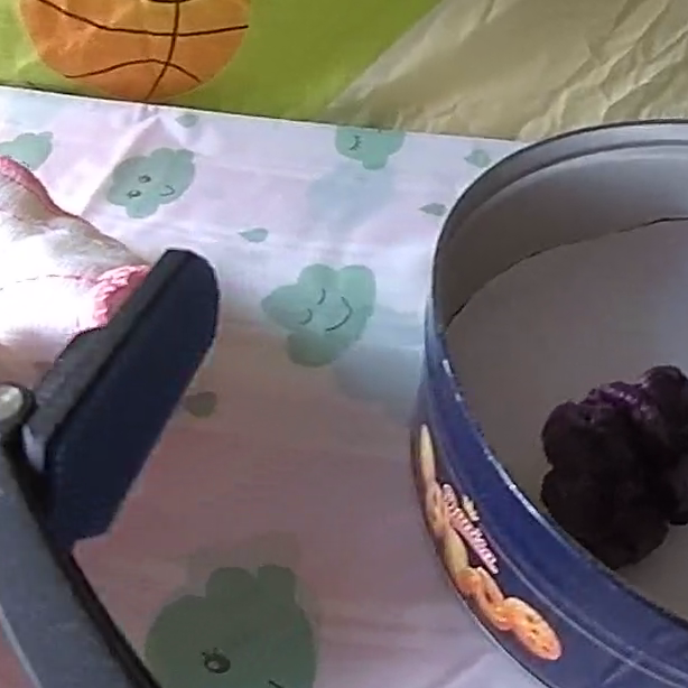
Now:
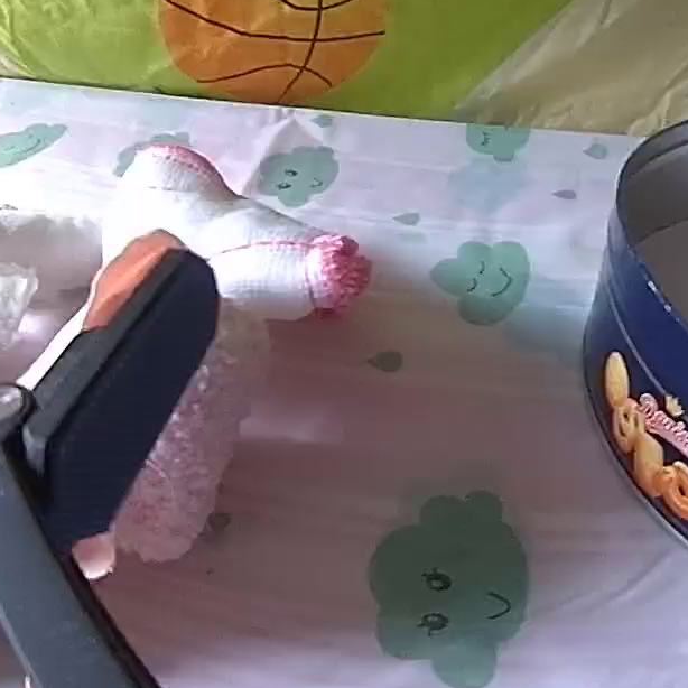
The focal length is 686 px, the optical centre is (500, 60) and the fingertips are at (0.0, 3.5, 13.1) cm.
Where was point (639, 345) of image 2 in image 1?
[442, 428]
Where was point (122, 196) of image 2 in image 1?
out of view
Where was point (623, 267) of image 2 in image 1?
[433, 329]
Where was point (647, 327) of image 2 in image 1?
[444, 413]
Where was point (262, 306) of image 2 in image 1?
[32, 348]
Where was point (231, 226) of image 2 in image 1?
[28, 253]
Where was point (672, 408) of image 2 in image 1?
[469, 510]
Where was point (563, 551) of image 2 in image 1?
[359, 643]
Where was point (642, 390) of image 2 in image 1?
[444, 479]
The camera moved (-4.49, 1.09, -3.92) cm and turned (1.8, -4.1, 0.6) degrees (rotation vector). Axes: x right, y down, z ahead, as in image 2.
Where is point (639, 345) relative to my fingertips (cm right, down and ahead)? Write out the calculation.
Same point in image 1: (442, 428)
Lens distortion: too large to triangulate
Depth by eye ≈ 19.0 cm
Right of the camera ≈ 4.2 cm
Down from the camera ≈ 8.5 cm
From the fingertips = (right, down, depth) − fingertips = (4.2, 8.5, 19.0) − (0.0, 3.5, 13.1) = (4.2, 5.0, 5.9) cm
If I closed now, would that point be between the fingertips? no
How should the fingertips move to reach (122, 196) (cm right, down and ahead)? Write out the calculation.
Same point in image 1: out of view, so can't triangulate
Depth by eye ≈ 24.0 cm
Right of the camera ≈ -15.1 cm
Down from the camera ≈ 5.4 cm
From the fingertips = (right, down, depth) − fingertips = (-15.1, 5.4, 24.0) − (0.0, 3.5, 13.1) = (-15.1, 1.9, 10.9) cm
If I closed now, would that point be between the fingertips? no
